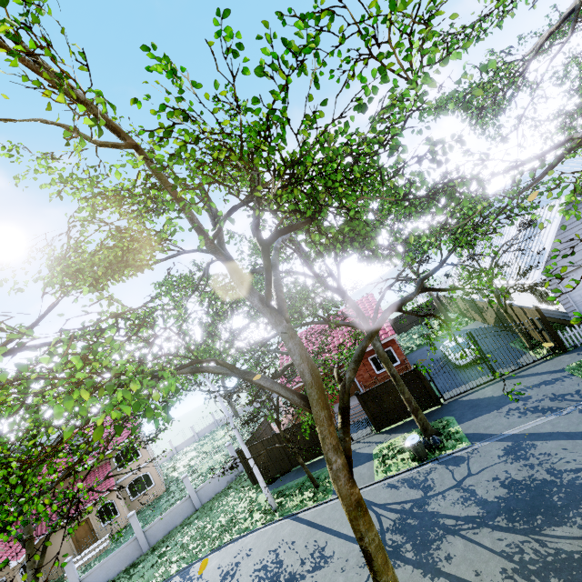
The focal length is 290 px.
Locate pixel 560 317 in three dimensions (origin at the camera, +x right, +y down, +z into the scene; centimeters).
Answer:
(1597, 159, 1723)

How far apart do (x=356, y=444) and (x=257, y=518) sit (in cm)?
672

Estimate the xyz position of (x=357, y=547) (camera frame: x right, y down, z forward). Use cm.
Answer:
(241, 926, 1049)

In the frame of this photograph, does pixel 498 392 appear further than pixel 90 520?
No

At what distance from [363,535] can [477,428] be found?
10.4 m

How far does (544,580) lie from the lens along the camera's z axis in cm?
682

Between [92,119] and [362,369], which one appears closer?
[92,119]

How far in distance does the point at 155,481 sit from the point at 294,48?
35852 mm

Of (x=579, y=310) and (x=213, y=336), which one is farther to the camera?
(x=579, y=310)

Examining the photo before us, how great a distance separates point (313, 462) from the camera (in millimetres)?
18219

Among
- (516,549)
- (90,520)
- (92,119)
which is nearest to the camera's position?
(92,119)

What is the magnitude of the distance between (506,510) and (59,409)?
12065mm

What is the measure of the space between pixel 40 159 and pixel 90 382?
6.47 m

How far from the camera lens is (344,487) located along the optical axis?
5.63 meters

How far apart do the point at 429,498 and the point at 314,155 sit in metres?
12.6

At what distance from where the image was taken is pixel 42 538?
23.0 meters

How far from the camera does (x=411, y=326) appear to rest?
3822cm

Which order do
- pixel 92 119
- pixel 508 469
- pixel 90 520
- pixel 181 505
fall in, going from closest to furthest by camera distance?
pixel 92 119 → pixel 508 469 → pixel 181 505 → pixel 90 520

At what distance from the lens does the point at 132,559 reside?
739 inches

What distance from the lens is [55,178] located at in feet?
19.8

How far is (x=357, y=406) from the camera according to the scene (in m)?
20.9

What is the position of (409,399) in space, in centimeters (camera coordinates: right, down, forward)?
(584, 535, 1432)

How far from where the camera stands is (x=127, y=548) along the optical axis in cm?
1886
